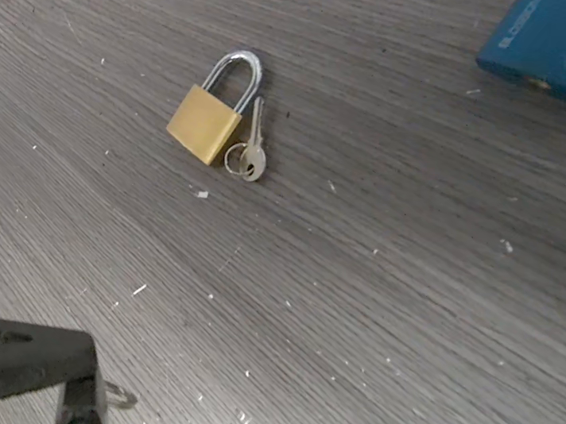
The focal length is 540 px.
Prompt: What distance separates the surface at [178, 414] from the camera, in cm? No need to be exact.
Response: Roughly 25 cm.

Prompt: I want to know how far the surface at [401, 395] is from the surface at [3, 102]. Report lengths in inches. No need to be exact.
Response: Roughly 12 in.

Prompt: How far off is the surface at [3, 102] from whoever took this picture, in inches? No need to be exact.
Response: Roughly 14 in.

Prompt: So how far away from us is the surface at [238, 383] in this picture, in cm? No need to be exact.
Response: Roughly 24 cm.

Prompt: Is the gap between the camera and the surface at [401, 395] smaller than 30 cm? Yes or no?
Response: Yes.

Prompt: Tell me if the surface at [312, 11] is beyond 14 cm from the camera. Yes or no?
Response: Yes.

